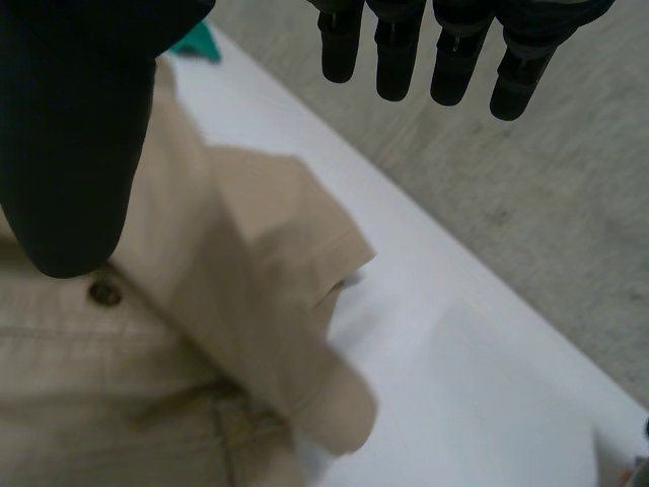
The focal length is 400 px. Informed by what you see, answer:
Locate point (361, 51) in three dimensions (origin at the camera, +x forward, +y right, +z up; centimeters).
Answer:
(66.9, 6.8, 31.8)

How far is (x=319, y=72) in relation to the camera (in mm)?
720

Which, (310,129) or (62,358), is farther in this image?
(310,129)

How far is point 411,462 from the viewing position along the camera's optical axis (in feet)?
0.85

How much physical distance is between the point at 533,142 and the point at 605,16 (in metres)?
0.16

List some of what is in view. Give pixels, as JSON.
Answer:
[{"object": "button", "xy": [104, 292]}]

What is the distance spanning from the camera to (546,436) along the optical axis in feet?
1.21

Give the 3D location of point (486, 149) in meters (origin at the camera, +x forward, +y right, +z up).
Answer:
(0.599, 0.249, 0.136)

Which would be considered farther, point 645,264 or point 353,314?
point 645,264

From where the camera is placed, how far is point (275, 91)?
705 millimetres

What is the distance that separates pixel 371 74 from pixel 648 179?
0.42m

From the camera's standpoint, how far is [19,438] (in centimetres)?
16.3

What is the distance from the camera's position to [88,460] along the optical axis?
0.557 feet

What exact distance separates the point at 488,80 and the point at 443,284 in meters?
0.32

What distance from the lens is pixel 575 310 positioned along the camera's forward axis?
578mm

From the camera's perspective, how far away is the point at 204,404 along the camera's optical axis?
0.21 meters

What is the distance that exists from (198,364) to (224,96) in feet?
1.44

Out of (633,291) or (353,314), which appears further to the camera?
(633,291)
